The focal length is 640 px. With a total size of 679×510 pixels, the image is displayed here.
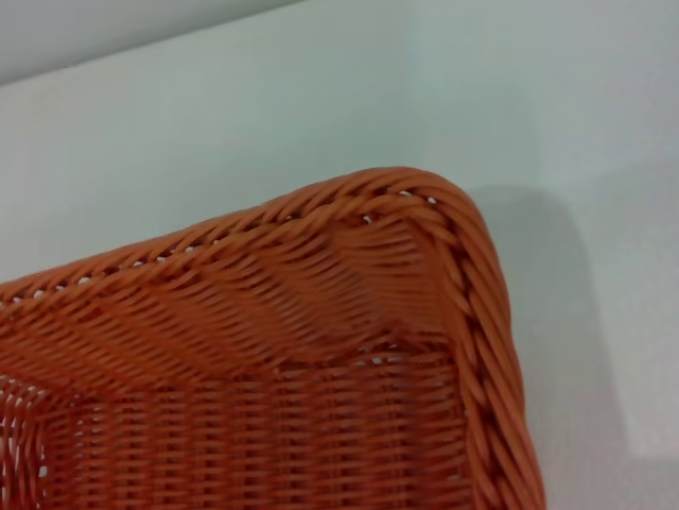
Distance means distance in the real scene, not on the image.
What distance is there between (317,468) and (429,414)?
0.181ft

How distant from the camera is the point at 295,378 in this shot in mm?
302

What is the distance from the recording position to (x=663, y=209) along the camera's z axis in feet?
0.91

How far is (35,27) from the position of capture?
406mm

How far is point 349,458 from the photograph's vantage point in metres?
0.28

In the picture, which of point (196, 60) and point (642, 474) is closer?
point (642, 474)

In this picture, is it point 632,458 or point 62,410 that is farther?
point 62,410

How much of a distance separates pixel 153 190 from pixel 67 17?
0.391ft

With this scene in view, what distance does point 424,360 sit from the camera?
0.922 feet

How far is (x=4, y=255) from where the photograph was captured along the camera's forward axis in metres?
0.42

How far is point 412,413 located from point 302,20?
9.81 inches

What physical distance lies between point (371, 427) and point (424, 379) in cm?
3.1

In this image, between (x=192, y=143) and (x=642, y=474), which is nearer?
(x=642, y=474)

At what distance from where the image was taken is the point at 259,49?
400mm

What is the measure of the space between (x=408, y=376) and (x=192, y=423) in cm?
11.2

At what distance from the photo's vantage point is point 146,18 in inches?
15.86

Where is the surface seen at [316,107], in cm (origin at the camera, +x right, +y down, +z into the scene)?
(-1.7, -8.6, 37.0)

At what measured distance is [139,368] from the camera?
1.047 feet

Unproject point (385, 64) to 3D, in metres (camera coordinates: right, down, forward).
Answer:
(0.022, -0.108, 0.362)

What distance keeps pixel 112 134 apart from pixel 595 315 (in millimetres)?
314

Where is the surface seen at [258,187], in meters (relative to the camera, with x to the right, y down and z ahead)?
(-0.051, -0.039, 0.367)
